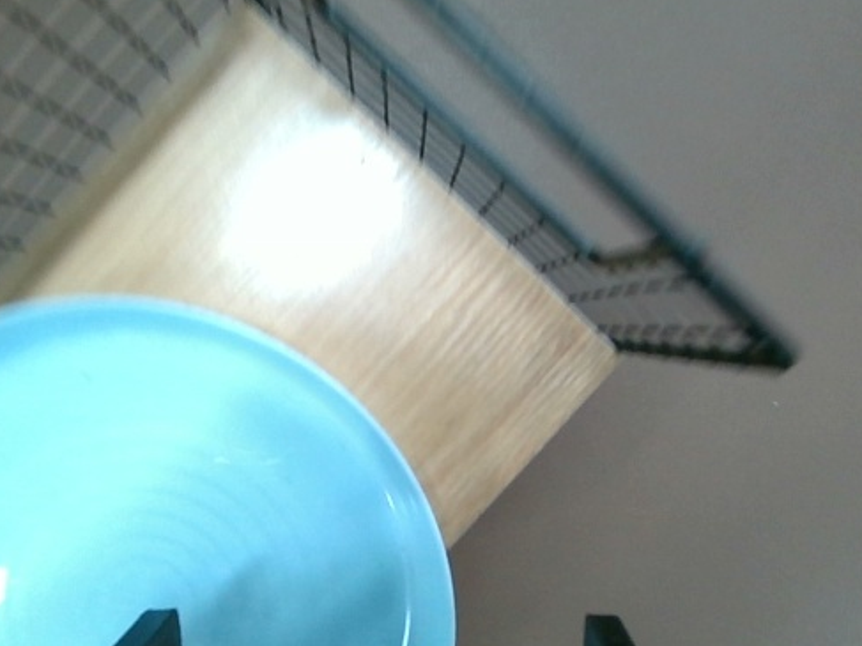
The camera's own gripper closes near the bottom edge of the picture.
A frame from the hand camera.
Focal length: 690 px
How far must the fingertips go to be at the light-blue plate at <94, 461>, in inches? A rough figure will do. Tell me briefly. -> 4 inches in a straight line.
